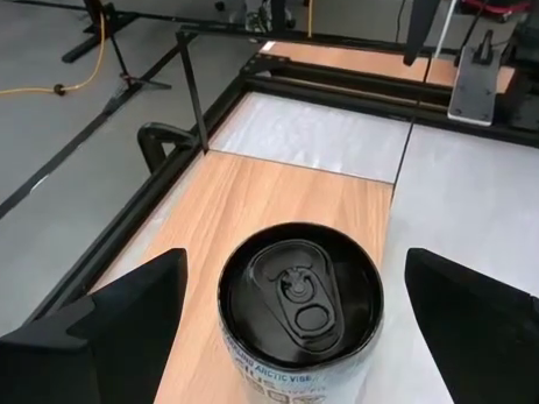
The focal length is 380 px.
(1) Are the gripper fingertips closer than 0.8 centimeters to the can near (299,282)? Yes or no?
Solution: No
